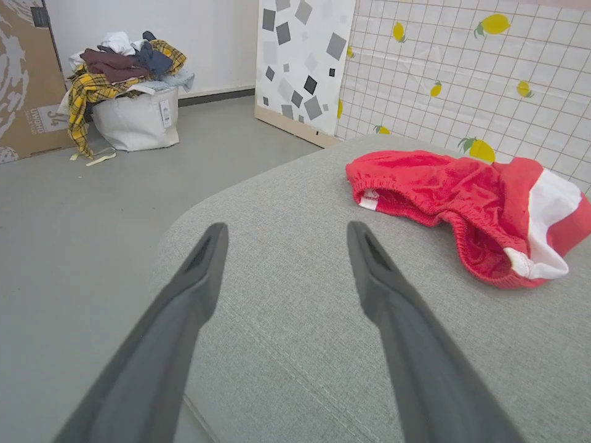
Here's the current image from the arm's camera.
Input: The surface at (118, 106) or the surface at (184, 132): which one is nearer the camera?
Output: surface at (118, 106)
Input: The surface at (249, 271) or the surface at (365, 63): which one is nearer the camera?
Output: surface at (249, 271)
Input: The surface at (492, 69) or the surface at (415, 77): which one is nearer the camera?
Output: surface at (492, 69)
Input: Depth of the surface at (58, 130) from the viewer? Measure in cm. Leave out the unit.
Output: 105.4
